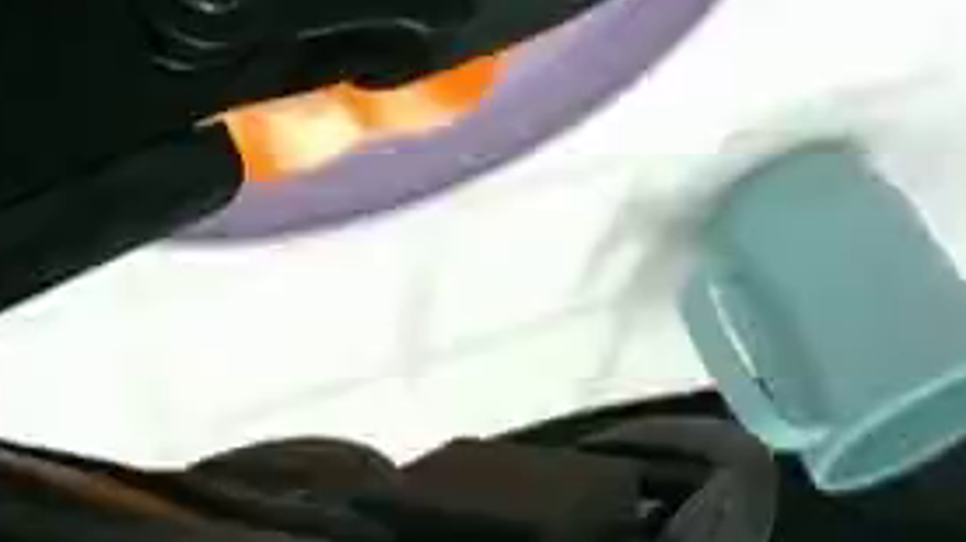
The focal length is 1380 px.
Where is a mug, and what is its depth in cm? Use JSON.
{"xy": [838, 326], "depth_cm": 43.8}
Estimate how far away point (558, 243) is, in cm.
44.6
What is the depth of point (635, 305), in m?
0.51
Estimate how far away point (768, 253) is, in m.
0.45
